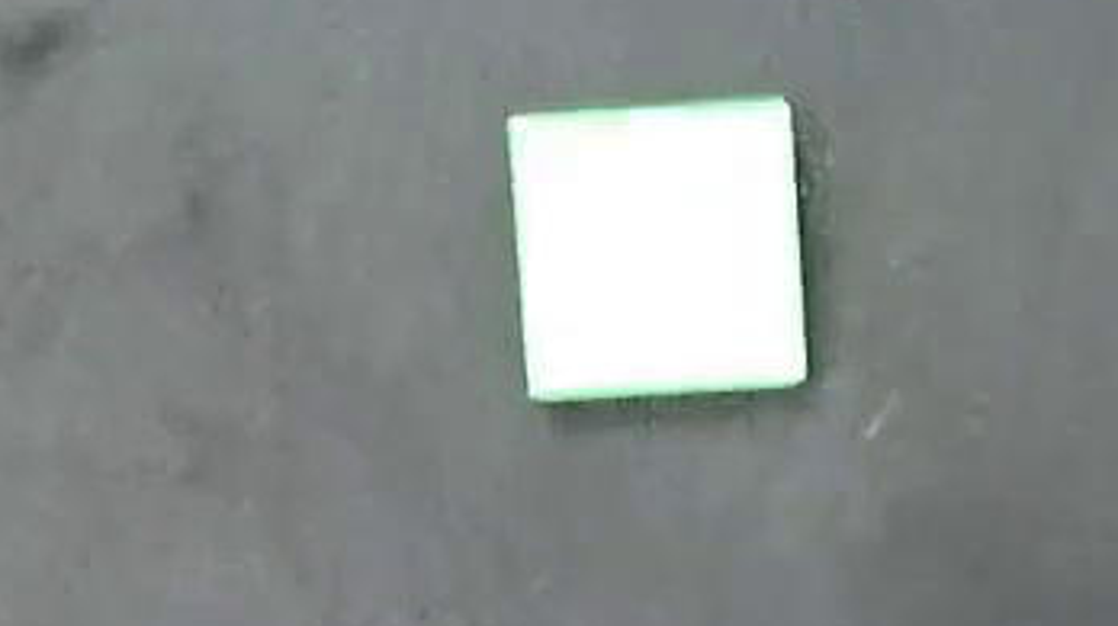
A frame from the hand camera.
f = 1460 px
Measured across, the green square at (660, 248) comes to 4 cm.
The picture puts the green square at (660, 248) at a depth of 20 cm.
